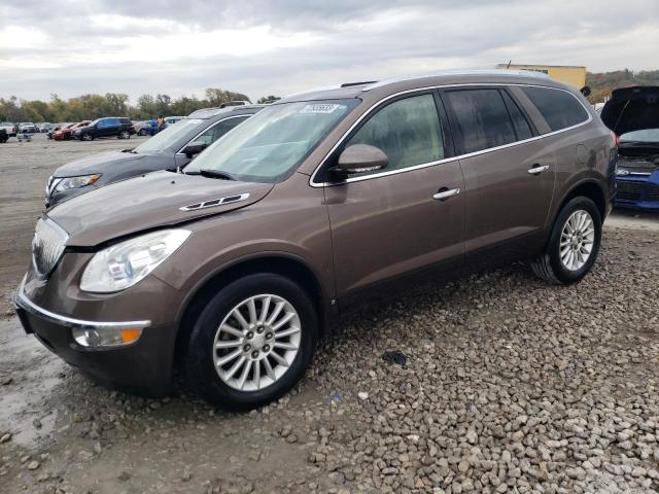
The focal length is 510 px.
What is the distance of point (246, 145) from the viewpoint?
378 cm

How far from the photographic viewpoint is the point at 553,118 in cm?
436

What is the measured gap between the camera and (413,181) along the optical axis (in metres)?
3.44

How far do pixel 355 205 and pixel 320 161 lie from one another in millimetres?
346

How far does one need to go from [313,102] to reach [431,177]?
3.38 ft

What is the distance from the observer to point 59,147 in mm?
30984

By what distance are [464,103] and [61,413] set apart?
134 inches

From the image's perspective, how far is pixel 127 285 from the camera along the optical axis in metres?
2.52

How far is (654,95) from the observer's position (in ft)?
24.6

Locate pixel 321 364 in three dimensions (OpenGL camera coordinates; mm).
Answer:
(-52, -792, -3461)

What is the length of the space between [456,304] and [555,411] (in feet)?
5.26

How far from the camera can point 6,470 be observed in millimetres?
2547

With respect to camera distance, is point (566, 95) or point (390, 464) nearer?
point (390, 464)

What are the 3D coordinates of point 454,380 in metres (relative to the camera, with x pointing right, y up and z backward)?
(0.78, -0.83, -3.20)

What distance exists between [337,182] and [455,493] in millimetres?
1802

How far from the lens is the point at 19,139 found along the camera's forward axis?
45469 mm

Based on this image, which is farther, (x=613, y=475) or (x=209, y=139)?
(x=209, y=139)

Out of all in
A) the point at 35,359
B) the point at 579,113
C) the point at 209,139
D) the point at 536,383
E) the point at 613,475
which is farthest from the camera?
the point at 209,139

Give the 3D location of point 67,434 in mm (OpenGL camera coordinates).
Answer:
(-1432, -1027, -2814)

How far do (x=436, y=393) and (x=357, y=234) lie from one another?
41.9 inches

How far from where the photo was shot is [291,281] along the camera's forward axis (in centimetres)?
298

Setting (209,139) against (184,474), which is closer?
(184,474)

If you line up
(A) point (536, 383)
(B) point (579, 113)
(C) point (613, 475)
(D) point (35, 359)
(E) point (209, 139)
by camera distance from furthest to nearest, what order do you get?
(E) point (209, 139) → (B) point (579, 113) → (D) point (35, 359) → (A) point (536, 383) → (C) point (613, 475)
